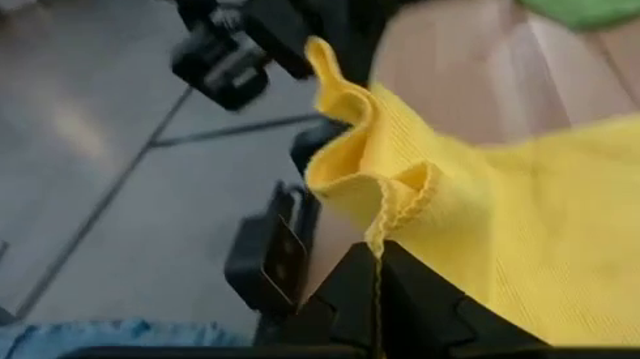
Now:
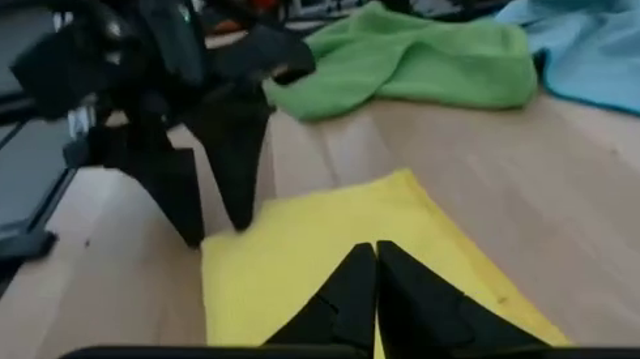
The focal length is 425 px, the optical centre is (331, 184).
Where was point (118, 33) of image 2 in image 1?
moved
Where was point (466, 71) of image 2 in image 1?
out of view
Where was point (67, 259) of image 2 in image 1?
hidden
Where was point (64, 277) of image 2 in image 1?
hidden
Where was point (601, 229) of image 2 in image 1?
out of view
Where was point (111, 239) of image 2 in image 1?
hidden
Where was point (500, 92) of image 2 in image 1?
out of view
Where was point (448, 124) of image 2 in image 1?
out of view
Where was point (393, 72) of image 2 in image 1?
out of view
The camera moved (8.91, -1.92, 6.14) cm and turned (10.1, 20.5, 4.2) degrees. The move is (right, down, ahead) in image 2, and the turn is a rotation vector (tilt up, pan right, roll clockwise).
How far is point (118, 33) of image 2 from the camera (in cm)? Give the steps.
Match in image 1: it moved, so can't triangulate
Estimated depth: about 21.0 cm
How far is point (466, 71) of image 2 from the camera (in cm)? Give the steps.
Match in image 1: out of view, so can't triangulate
Estimated depth: about 38.0 cm
